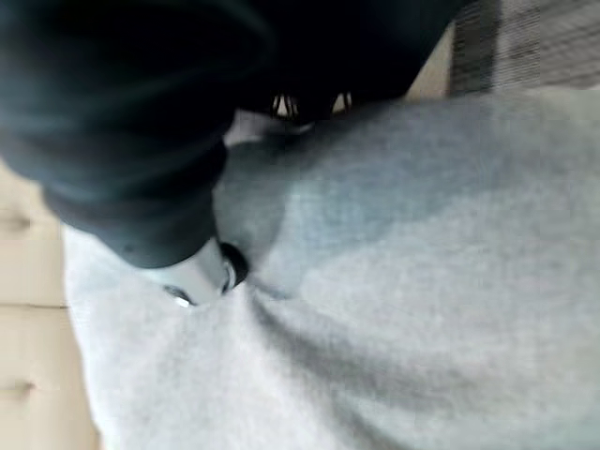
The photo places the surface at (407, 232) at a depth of 8.4 centimetres.
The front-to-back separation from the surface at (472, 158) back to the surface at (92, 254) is 4.7 centimetres.
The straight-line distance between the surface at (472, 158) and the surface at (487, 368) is 5.7 centimetres.
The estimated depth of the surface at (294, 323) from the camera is 9.9 centimetres.
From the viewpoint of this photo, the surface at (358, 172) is 8.7 centimetres away.
